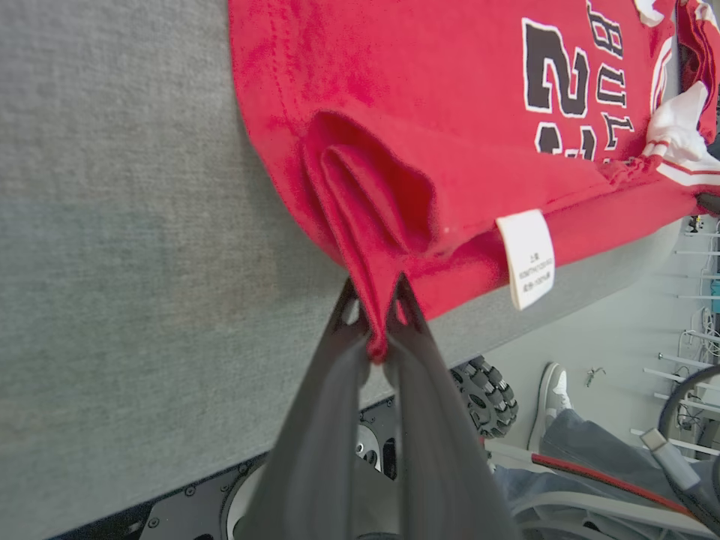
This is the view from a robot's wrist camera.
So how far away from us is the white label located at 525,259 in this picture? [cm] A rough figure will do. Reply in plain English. The white label located at 525,259 sits 12 cm from the camera.
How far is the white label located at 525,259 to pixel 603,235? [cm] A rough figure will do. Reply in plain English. Taking depth into account, the white label located at 525,259 and pixel 603,235 are 12 cm apart.
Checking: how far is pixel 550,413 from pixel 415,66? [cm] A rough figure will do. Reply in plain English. The segment joining pixel 550,413 and pixel 415,66 has a length of 106 cm.
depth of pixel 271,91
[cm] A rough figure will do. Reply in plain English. The estimated depth of pixel 271,91 from the camera is 10 cm.
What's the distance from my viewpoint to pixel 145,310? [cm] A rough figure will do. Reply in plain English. From the lens, pixel 145,310 is about 10 cm away.
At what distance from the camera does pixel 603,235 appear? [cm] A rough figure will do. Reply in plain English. Measured from the camera, pixel 603,235 is 20 cm away.
